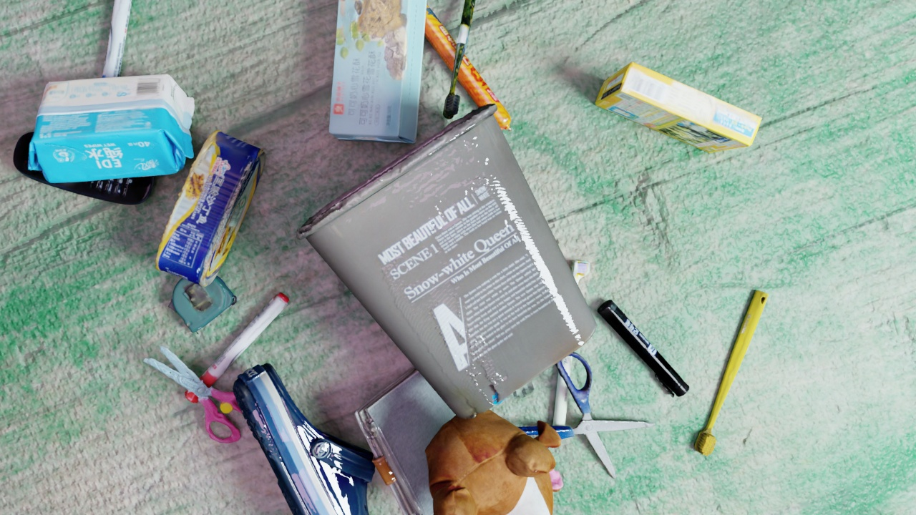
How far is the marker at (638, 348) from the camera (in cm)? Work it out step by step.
Opposite edges: (601, 303), (684, 394)
True span parallel to the image plane ≈ 13.2 cm
Span in pixels = √((684 − 601)² + (394 − 303)²) = 123 px
Focal length ≈ 660 px
Depth = focal length × true span ÷ span in pixels = 660 × 13.2 ÷ 123 = 70.8 cm
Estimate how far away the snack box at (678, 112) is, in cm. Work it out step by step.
Opposite edges: (604, 80), (752, 143)
True span parallel to the image plane ≈ 16.0 cm
Span in pixels = √((752 − 604)² + (143 − 80)²) = 161 px
Depth = focal length × true span ÷ span in pixels = 660 × 16.0 ÷ 161 = 65.6 cm
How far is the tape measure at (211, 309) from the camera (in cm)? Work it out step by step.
Opposite edges: (177, 313), (222, 280)
True span parallel to the image plane ≈ 5.7 cm
Span in pixels = √((222 − 177)² + (313 − 280)²) = 56 px
Depth = focal length × true span ÷ span in pixels = 660 × 5.7 ÷ 56 = 67.2 cm
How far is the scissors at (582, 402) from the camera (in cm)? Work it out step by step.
Opposite edges: (571, 353), (648, 427)
True span parallel to the image plane ≈ 11.3 cm
Span in pixels = √((648 − 571)² + (427 − 353)²) = 107 px
Depth = focal length × true span ÷ span in pixels = 660 × 11.3 ÷ 107 = 69.7 cm
